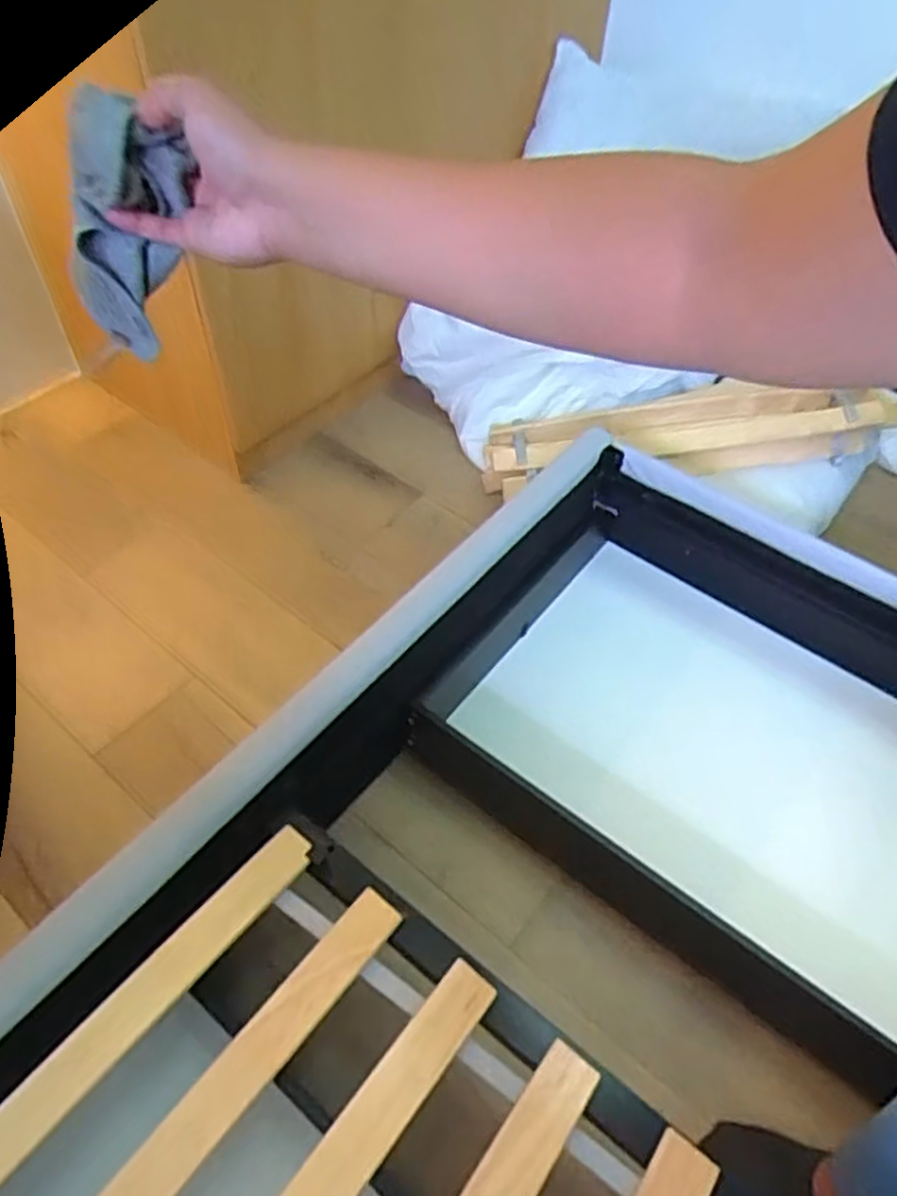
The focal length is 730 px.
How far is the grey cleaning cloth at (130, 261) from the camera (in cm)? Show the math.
Edges: (132, 96), (132, 353)
True size: about 15.6 cm
Size in pixels = 353 - 96 = 257 px
Distance from the camera = focal length * true size / size in pixels = 730 * 15.6 / 257 = 44.3 cm
